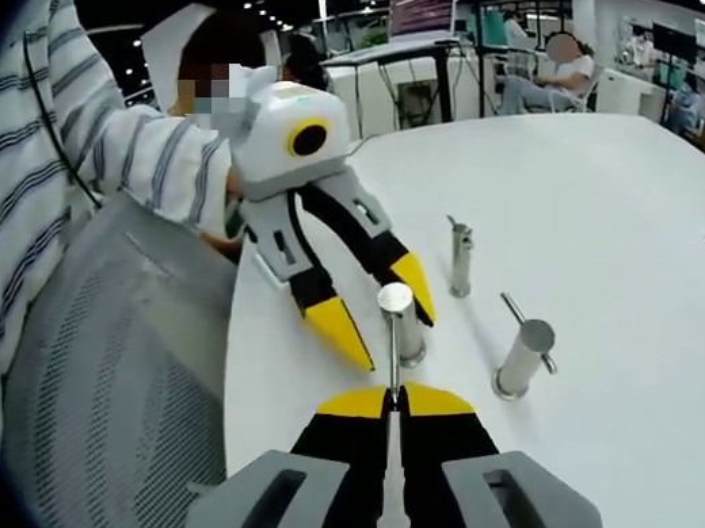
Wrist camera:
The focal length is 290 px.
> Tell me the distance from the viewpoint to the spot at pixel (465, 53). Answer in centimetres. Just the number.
153.4
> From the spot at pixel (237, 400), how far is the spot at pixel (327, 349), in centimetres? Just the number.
8.4
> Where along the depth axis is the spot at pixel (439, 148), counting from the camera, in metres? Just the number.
0.423
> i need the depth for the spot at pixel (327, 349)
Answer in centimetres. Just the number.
21.1
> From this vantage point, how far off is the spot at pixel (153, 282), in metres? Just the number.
0.224
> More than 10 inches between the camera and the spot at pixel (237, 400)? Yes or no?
No.
